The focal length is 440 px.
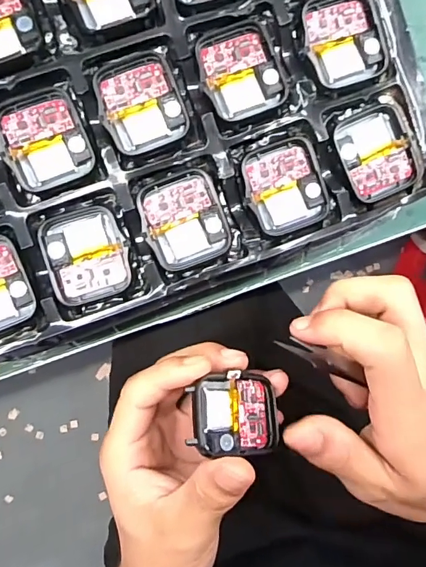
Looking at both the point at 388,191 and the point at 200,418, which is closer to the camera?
the point at 200,418

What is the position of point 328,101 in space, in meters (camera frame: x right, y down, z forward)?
(0.056, -0.089, 0.214)

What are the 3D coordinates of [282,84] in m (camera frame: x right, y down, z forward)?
(0.033, -0.095, 0.210)

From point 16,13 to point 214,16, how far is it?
0.091 metres

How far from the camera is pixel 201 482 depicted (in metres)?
0.193

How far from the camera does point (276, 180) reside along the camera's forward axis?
0.702 feet

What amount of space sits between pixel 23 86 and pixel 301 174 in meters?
0.136

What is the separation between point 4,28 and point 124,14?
5.5 cm

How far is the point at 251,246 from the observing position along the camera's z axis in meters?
0.212

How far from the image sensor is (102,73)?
0.204 metres

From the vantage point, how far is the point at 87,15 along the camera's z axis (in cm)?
20.4

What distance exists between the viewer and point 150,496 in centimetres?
21.8

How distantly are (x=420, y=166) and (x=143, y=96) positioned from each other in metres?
0.138

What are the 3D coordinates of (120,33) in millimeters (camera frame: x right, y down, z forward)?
(-43, -117, 205)

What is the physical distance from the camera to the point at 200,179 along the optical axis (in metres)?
0.206

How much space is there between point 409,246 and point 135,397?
87.7 cm

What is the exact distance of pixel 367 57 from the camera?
0.213 meters

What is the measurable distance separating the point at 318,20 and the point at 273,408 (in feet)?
0.615

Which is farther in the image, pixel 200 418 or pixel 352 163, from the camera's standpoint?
pixel 352 163

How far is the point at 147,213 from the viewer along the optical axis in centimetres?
20.6
